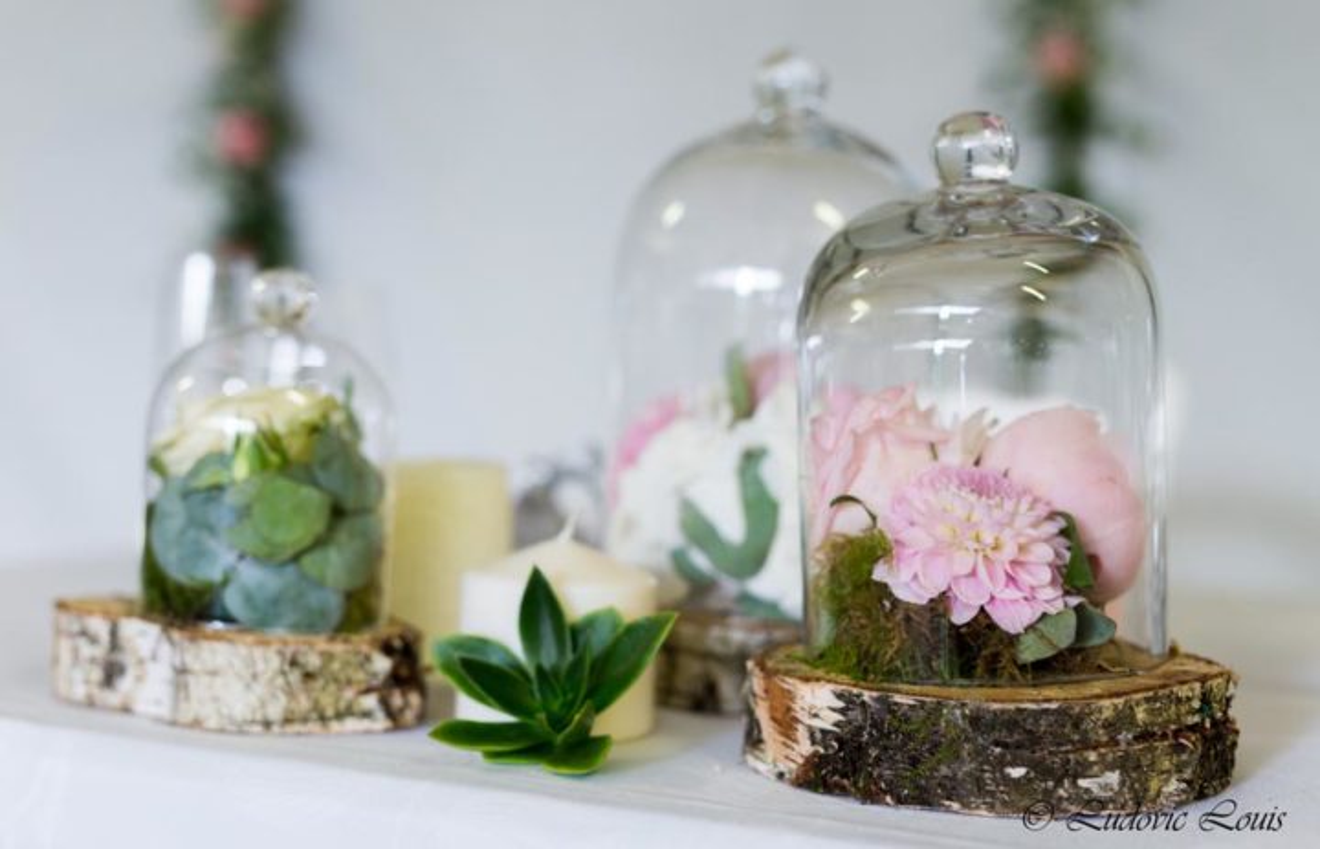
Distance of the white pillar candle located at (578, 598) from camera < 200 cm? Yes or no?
yes
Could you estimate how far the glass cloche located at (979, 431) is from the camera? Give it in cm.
Around 95.9 cm.
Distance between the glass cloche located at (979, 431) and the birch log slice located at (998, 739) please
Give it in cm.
Straight line: 13.2 cm.
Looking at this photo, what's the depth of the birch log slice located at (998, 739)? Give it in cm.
Looks like 90.7 cm.
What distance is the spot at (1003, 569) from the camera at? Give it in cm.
The camera is 92.1 cm from the spot at (1003, 569).
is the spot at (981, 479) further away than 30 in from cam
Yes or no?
yes
